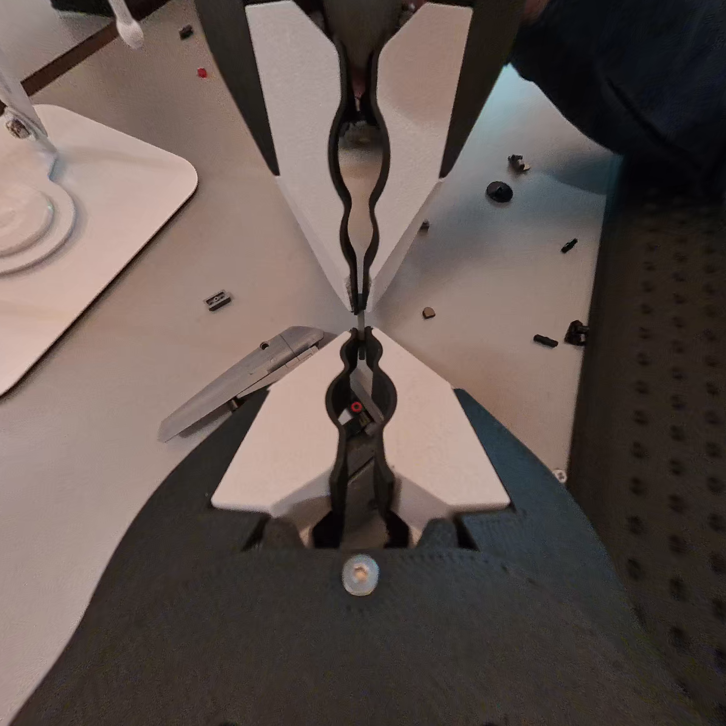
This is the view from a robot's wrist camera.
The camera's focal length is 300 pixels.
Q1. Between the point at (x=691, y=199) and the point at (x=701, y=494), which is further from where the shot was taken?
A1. The point at (x=691, y=199).

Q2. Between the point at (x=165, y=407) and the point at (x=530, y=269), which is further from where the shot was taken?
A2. The point at (x=530, y=269).

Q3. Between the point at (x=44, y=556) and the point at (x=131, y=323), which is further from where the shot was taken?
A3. The point at (x=131, y=323).

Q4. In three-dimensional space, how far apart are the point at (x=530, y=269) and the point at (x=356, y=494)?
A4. 0.221 metres.

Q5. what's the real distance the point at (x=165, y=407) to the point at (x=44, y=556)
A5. 0.086 metres.

